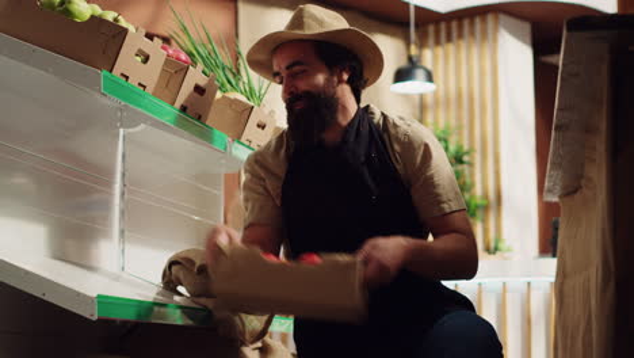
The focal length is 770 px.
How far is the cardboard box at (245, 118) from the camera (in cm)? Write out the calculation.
Endpoints: (211, 107), (273, 134)
Physical size ≈ 22.1 cm
Size in the image = sqrt((273 - 211)^2 + (134 - 107)^2) = 68 px
Distance from the camera = focal length * physical size / size in the image = 770 * 22.1 / 68 = 250.2 cm
